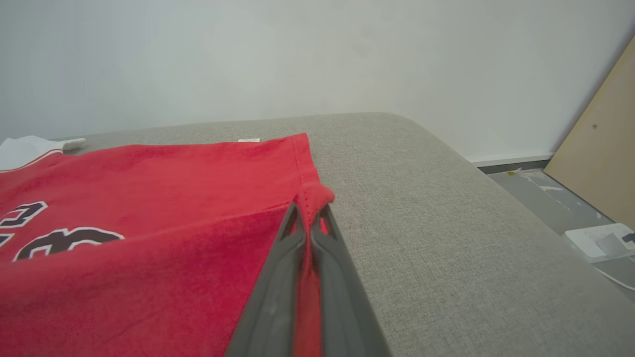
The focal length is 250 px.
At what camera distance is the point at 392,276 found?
16.5 centimetres

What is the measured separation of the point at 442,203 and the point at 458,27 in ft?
1.650

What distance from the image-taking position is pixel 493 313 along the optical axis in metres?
0.152

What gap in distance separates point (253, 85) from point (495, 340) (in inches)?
21.02

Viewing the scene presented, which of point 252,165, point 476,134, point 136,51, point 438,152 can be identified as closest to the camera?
point 252,165

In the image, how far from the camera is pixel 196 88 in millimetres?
494

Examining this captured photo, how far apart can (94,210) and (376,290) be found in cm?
21.3

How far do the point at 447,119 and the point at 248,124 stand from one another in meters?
0.588

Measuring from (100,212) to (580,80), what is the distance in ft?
3.709

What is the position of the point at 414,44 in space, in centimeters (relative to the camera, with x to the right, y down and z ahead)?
(21.7, -29.6, 53.0)

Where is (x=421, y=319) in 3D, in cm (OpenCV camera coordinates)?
(6.4, 8.6, 14.5)

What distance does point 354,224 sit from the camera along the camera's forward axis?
0.197m

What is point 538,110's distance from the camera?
0.727 m

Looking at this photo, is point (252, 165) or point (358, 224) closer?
point (358, 224)

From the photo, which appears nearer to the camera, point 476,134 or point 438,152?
point 438,152

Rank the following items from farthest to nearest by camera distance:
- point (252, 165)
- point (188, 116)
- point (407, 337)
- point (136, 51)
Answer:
point (188, 116) → point (136, 51) → point (252, 165) → point (407, 337)

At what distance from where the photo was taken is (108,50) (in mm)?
420

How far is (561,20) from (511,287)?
76.1 cm

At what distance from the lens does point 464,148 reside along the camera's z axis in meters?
0.766

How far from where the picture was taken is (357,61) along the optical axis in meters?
0.529

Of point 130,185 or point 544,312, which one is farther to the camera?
point 130,185

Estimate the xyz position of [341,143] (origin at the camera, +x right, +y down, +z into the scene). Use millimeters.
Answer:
(30, -43, 304)

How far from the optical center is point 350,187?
232 millimetres
